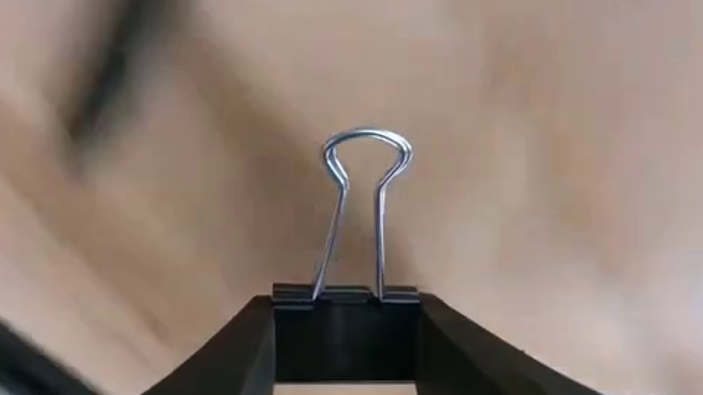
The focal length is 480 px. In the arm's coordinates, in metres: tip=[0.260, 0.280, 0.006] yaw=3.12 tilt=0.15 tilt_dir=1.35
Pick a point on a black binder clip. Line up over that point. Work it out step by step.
Black binder clip: at (345, 332)
Where the gripper would land: (345, 315)
Gap right in the picture ≈ -0.001 m
Gap up in the picture ≈ 0.003 m
Picture right, in the arm's axes = (cos(yaw), sin(yaw)) = (cos(3.12), sin(3.12)) = (-1.000, 0.022)
Picture up, in the arm's axes = (-sin(yaw), cos(yaw)) = (-0.022, -1.000)
Move = gap right × picture right + gap up × picture up = -0.001 × (-1.000, 0.022) + 0.003 × (-0.022, -1.000) = (0.001, -0.003) m
Target = tip + move = (0.260, 0.280) + (0.001, -0.003) = (0.261, 0.277) m
Distance to move = √(0.001² + (-0.003)²) = 0.003 m
Already lined up (within 0.02 m)? 0.003 < 0.02, so yes
